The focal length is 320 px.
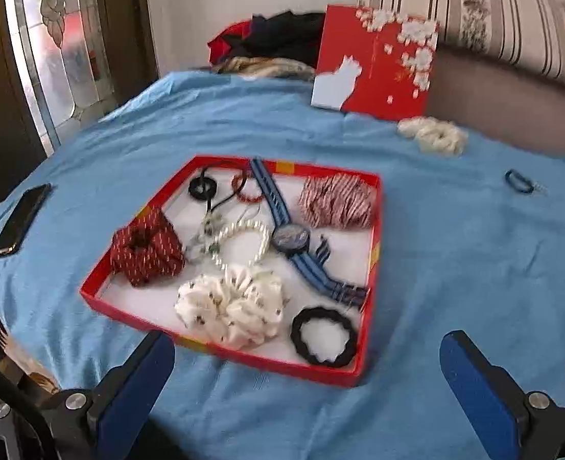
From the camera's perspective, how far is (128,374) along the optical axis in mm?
77

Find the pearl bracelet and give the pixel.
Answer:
(242, 237)

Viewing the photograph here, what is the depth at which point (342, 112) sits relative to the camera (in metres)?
0.614

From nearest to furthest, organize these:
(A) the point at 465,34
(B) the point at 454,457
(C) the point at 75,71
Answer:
(B) the point at 454,457 < (A) the point at 465,34 < (C) the point at 75,71

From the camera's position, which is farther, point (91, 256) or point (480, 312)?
point (91, 256)

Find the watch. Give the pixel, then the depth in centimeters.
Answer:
(291, 238), 32.0 centimeters

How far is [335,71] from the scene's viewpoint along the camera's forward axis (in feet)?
1.915

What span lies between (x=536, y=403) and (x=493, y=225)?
36.2cm

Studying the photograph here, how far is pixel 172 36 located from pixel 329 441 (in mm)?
1425

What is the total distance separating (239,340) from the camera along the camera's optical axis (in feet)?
0.751

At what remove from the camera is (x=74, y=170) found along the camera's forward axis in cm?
50.1

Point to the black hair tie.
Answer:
[324, 335]

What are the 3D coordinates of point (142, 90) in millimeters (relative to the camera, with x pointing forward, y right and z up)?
(1141, -597, 587)

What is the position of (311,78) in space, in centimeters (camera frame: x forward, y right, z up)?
(71.0, 6.5, 37.5)

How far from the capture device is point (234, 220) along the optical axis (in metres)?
0.363

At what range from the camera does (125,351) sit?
248mm

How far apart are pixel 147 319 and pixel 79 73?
1.059 meters

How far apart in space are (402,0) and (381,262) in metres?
0.588

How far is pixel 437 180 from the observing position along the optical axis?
1.356ft
